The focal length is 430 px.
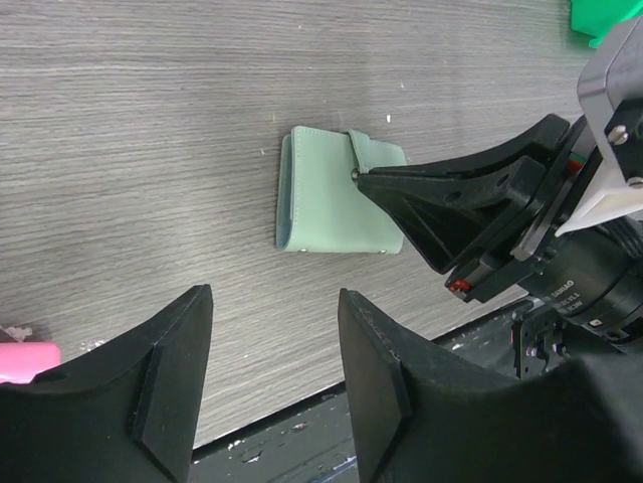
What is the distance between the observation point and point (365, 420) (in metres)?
0.10

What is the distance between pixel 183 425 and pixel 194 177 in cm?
16.9

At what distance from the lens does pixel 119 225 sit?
22.1 centimetres

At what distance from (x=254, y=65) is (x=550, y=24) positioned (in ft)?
1.17

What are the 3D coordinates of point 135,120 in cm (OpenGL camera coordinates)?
(-9.9, 6.4, -22.1)

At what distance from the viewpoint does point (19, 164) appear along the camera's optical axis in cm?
19.1

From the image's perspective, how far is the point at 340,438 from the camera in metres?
0.33

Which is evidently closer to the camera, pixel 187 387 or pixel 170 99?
pixel 187 387

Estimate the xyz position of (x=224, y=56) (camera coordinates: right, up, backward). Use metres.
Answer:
(-0.057, 0.108, -0.249)

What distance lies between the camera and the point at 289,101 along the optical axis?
0.916ft

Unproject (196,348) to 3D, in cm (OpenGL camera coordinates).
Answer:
(-3.5, -3.0, -11.7)

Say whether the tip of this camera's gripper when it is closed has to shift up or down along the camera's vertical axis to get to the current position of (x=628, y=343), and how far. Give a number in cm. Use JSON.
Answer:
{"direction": "down", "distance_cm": 2.9}

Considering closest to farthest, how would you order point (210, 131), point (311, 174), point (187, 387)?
point (187, 387) → point (210, 131) → point (311, 174)

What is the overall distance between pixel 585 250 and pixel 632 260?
20mm

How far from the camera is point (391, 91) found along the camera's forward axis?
33.3 centimetres

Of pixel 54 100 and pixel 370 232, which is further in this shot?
pixel 370 232

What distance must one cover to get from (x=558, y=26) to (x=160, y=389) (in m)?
0.54

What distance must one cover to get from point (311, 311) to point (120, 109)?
177 millimetres

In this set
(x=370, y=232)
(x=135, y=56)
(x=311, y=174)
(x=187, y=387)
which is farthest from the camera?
(x=370, y=232)

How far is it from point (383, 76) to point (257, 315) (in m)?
0.20

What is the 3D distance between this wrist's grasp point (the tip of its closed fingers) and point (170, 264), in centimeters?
11.4

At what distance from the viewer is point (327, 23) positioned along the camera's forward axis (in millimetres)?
292

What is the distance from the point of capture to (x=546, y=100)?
1.543ft

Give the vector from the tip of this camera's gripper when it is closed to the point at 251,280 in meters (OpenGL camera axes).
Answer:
(-0.028, -0.006, -0.125)

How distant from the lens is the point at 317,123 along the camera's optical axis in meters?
0.29

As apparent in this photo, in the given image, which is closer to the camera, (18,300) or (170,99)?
(18,300)

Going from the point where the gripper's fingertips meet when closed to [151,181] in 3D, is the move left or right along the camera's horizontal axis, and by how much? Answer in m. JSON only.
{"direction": "left", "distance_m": 0.076}
